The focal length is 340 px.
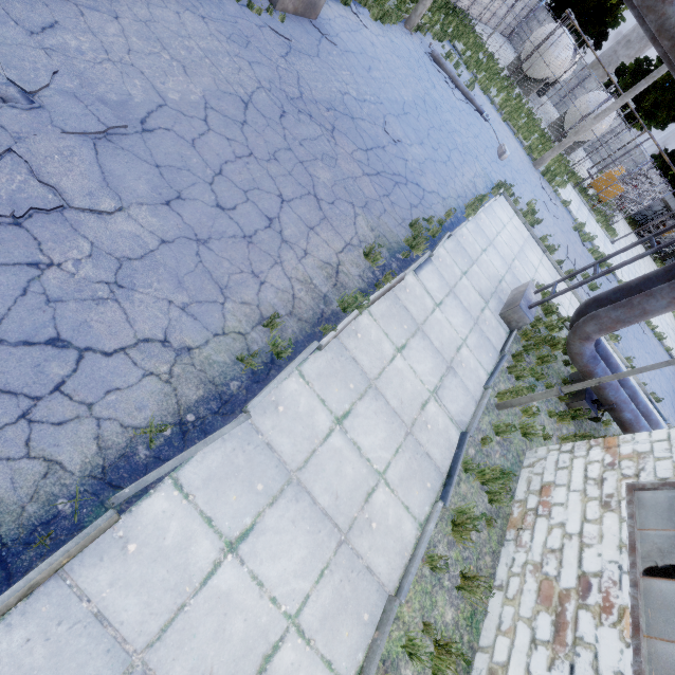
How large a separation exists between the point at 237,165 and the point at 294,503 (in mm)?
5248

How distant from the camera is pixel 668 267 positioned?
7730 mm

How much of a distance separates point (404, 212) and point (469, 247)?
8.59ft

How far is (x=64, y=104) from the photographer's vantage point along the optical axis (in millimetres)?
4259

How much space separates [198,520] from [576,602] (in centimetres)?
487

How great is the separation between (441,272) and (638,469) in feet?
17.0

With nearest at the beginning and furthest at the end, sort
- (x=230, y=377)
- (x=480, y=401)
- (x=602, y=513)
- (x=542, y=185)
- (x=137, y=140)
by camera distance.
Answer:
(x=230, y=377)
(x=137, y=140)
(x=602, y=513)
(x=480, y=401)
(x=542, y=185)

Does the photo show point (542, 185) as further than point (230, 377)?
Yes

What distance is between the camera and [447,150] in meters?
11.9

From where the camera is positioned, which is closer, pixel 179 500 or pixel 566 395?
pixel 179 500

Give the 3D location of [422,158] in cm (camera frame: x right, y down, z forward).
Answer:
(262, -550, 1038)

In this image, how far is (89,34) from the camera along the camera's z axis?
497 centimetres

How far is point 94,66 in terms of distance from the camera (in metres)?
4.80

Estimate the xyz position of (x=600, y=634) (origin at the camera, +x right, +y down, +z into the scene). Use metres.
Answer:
(3.08, 3.48, 3.97)

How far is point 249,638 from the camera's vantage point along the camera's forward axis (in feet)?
10.7

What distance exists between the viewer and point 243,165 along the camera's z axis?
18.9ft

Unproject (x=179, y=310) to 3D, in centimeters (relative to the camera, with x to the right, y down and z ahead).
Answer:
(-193, -33, 413)

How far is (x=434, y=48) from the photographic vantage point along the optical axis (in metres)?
16.4

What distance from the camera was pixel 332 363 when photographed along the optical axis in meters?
5.19

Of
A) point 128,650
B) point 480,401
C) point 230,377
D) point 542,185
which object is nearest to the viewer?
point 128,650

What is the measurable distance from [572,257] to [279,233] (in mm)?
16228

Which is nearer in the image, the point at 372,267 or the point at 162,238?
the point at 162,238

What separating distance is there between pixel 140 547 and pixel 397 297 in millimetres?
5502
